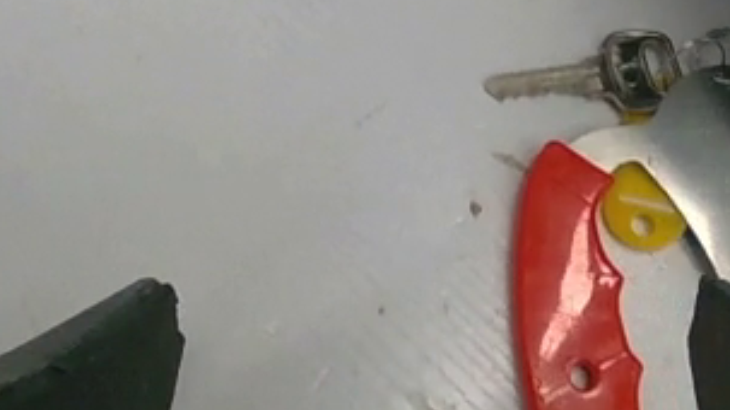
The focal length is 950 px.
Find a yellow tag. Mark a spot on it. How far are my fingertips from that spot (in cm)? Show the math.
Where the fingertips would meet: pixel (437, 298), depth ≈ 14.9 cm
Yellow tag: pixel (642, 215), depth ≈ 24.6 cm
Ahead = object depth - fingertip depth = 24.6 - 14.9 = 9.7 cm
Right of the fingertips ≈ 5.3 cm
Down from the fingertips ≈ -1.0 cm
Distance = √(ahead² + right² + down²) = √(9.7² + 5.3² + (-1.0)²) = 11.1 cm
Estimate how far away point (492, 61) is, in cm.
25.5
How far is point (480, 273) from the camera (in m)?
0.24
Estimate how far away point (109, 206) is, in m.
0.23
